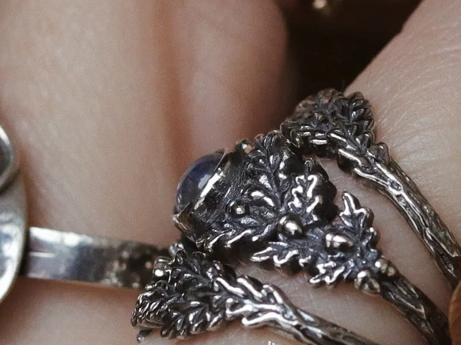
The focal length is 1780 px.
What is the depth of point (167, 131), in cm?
13.6
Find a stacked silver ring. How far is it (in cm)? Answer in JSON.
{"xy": [303, 242], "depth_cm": 11.1}
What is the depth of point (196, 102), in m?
0.139
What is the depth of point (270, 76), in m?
0.145
